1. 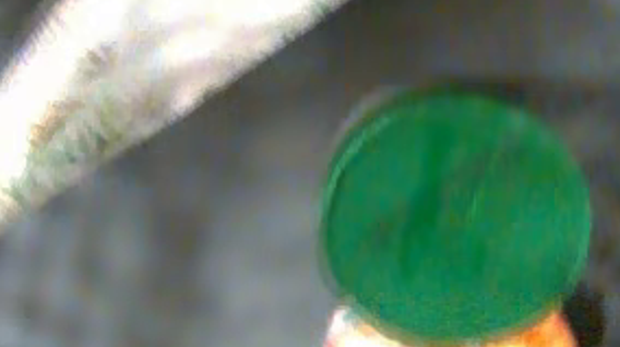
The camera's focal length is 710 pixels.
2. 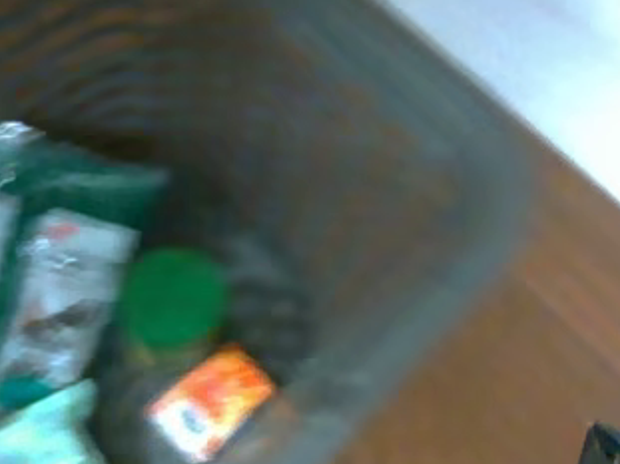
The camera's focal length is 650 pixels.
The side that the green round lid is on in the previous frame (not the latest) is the right.
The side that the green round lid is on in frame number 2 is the left.
